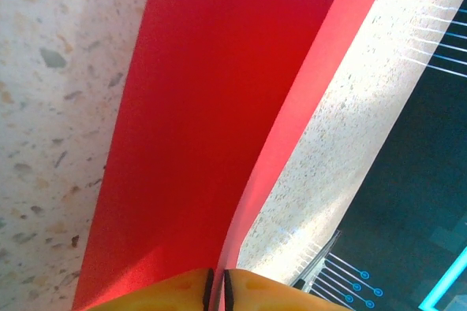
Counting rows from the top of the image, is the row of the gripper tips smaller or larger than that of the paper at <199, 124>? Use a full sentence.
The row number is larger for the gripper tips.
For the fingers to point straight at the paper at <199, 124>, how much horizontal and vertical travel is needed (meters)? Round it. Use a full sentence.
The end effector points straight at the paper at <199, 124> after shifting 0.00 m left and 0.05 m up.
